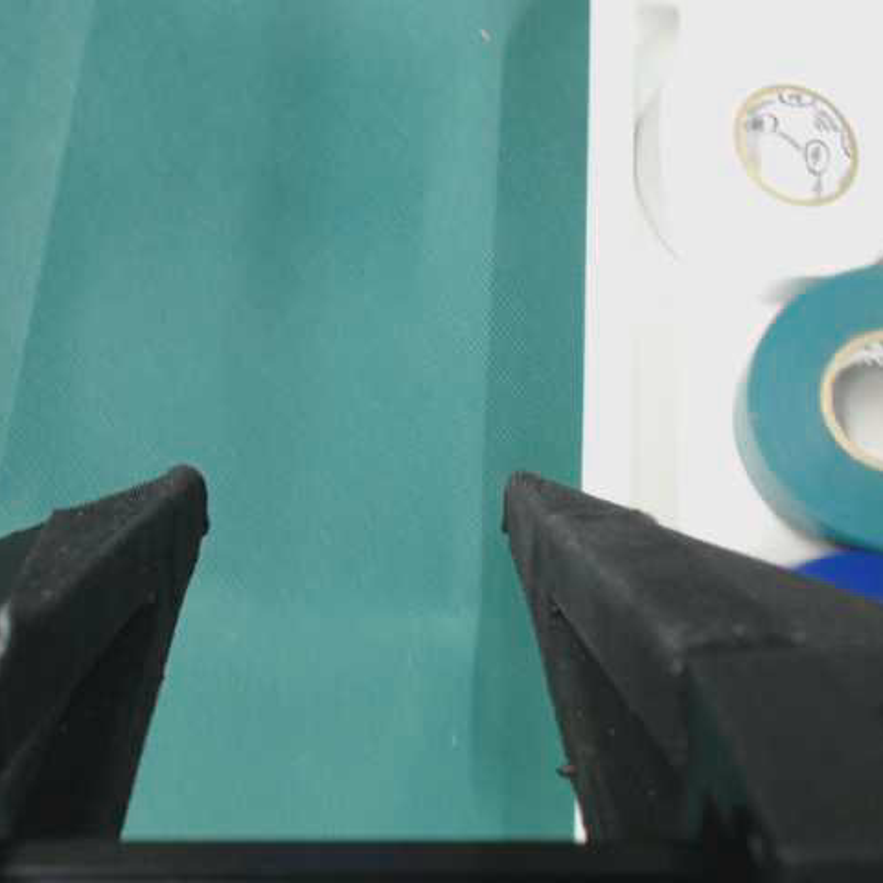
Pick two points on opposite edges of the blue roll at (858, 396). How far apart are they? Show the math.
Actual span ≈ 7.0 cm
Edges: (858, 271), (858, 545)
Span in pixels = 545 - 271 = 274 px
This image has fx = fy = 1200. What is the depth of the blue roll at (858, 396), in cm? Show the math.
Distance = focal length · actual span / span in pixels = 1200 · 7.0 / 274 = 30.7 cm
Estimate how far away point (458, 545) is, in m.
0.292
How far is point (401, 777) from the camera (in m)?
0.276
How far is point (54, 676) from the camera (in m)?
0.097
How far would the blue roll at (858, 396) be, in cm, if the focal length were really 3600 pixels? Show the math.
Distance = focal length · actual span / span in pixels = 3600 · 7.0 / 274 = 92.0 cm
